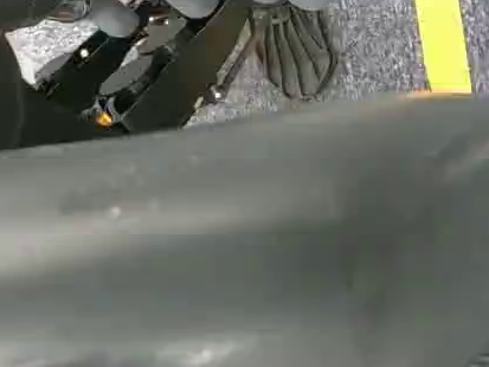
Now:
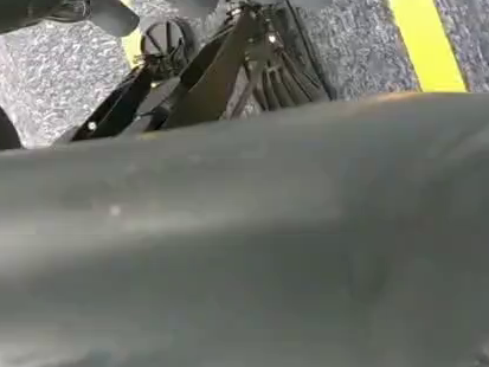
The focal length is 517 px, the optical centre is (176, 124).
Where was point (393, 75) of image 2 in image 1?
[399, 47]
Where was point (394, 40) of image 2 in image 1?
[407, 12]
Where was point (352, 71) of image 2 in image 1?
[358, 36]
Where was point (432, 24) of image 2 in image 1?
[450, 0]
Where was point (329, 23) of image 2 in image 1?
out of view
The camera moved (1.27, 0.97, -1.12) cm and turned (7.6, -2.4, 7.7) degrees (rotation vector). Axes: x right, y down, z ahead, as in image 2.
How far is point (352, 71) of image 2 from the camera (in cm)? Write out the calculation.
Match in image 1: (358, 36)
Lens distortion: small
With the camera's turn undone = (358, 36) rotated by (-7.6, 2.4, -7.7) degrees = (370, 80)
Disparity in x = 370 - 352 = 18 px
Pixels from centre = 370 - 176 = 194 px
Depth = (focal length * move right - pixels from centre * move ahead) / disparity = (517 * 1.27 - 194 * (-1.12)) / 18 = (656.59 - (-217.28)) / 18 = 873.87 / 18 = 48.5 cm
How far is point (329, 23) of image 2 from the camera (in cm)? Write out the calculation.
Match in image 1: out of view, so can't triangulate
Depth: about 49.1 cm
